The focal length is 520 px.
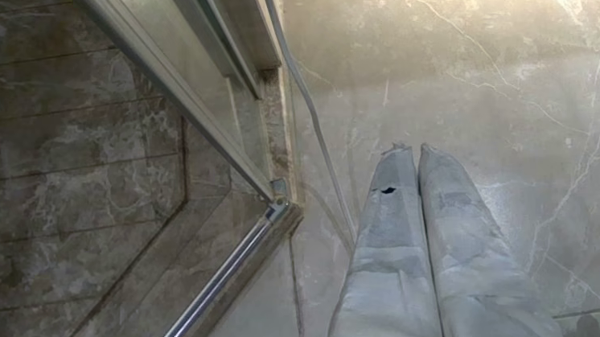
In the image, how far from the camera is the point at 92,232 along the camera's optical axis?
0.55 metres

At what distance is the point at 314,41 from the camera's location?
59.7cm

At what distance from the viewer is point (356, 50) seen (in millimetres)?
588

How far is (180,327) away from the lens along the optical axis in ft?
1.64

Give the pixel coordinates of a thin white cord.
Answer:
(306, 96)

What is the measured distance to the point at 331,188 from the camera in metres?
0.55

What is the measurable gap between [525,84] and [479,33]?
7.8cm

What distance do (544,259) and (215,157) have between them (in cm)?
34.6

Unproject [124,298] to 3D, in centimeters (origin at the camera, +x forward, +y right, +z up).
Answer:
(52.3, -16.6, -12.5)

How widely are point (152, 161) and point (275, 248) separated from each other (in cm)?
15.8

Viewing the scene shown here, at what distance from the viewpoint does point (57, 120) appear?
594 millimetres

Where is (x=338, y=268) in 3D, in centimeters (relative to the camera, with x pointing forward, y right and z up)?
(52.4, 3.9, -10.0)

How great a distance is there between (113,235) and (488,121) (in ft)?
1.32

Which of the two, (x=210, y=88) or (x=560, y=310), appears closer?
(x=210, y=88)

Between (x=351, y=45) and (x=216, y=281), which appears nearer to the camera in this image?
(x=216, y=281)

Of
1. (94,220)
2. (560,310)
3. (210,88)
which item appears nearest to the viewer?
(210,88)

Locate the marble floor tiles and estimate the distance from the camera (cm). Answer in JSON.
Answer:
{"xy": [578, 133], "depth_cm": 52.6}

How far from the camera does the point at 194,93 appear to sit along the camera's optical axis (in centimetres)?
31.6

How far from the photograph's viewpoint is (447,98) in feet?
1.83
